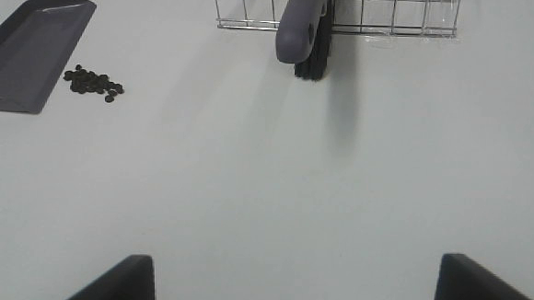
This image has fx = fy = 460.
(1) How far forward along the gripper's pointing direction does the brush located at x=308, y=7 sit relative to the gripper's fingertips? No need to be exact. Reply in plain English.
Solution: Around 11 inches forward.
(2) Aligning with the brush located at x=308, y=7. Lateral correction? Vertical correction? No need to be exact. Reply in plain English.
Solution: Move 1 inch to the right and 2 inches up to align with the brush located at x=308, y=7.
